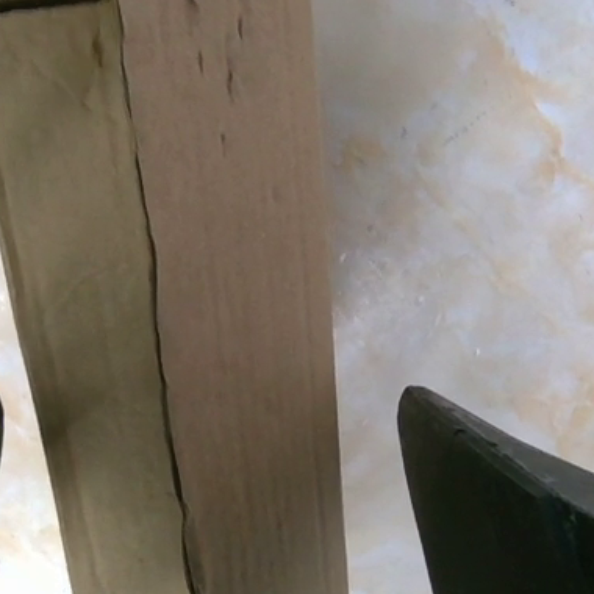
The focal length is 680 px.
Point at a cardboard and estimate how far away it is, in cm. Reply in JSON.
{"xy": [141, 83], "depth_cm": 8.4}
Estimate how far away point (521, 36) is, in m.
0.200
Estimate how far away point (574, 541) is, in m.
0.078
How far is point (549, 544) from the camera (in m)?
0.084
